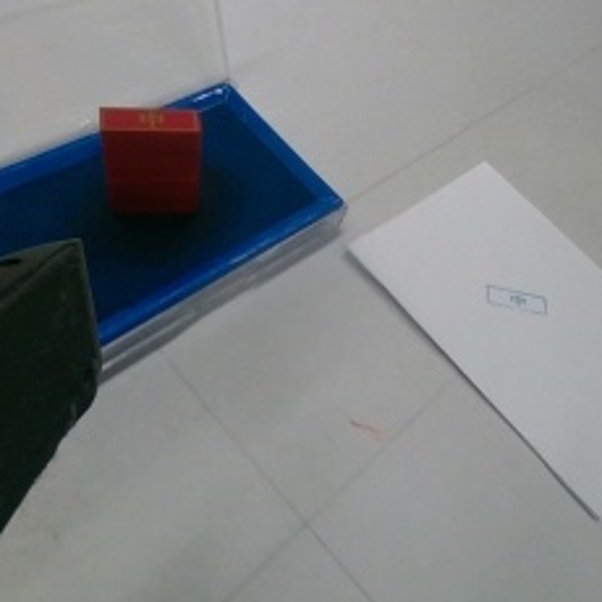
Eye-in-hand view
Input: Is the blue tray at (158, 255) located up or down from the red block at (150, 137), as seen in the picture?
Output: Down.
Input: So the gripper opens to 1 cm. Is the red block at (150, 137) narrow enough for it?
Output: No.
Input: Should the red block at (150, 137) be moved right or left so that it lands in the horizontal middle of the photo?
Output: Right.
